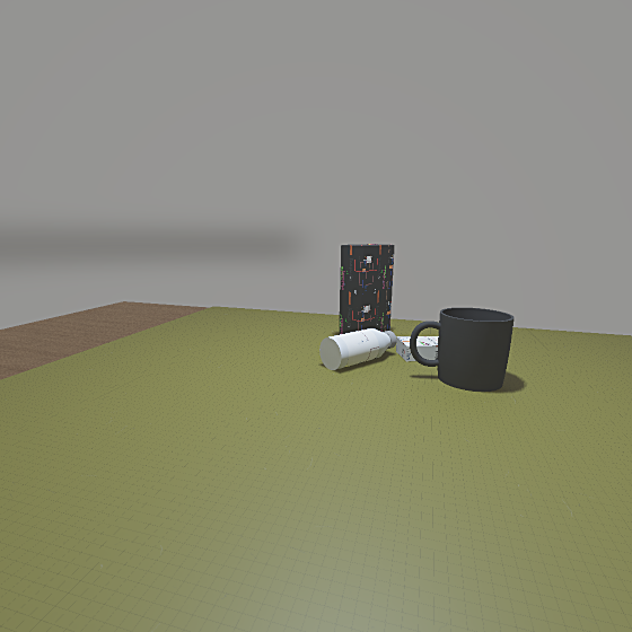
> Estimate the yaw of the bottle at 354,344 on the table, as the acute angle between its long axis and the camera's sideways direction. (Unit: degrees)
39
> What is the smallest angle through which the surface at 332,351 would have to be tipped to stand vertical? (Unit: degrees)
0
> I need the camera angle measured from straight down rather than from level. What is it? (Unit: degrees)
78
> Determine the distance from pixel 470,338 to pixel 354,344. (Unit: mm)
164
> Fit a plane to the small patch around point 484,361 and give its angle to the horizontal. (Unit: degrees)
87
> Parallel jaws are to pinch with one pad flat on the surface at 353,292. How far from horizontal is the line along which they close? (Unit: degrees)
0
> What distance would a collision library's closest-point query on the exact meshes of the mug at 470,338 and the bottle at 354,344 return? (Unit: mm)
68
